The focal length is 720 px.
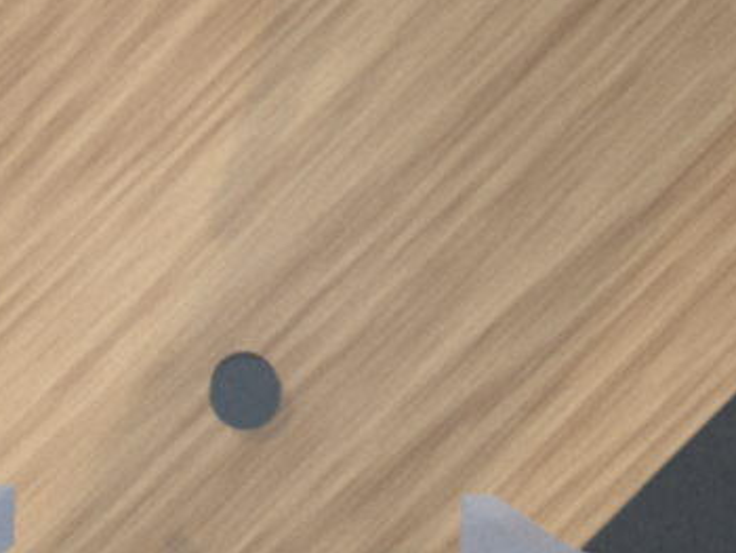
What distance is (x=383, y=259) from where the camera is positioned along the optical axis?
0.970ft

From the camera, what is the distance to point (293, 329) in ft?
0.946

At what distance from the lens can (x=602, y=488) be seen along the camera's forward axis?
314 millimetres

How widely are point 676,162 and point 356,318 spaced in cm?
14.9

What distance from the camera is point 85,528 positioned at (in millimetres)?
271

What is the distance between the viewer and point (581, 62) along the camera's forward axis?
312 mm

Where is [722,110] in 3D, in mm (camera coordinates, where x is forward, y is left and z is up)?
(324, -146, 69)

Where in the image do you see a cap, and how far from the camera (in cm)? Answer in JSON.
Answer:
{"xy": [244, 392], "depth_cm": 25.9}

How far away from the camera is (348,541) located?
0.293 metres

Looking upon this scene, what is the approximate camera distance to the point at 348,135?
293mm

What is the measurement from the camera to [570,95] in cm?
31.1

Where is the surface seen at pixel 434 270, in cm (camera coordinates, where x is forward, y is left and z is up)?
(30.0, -2.6, 0.2)
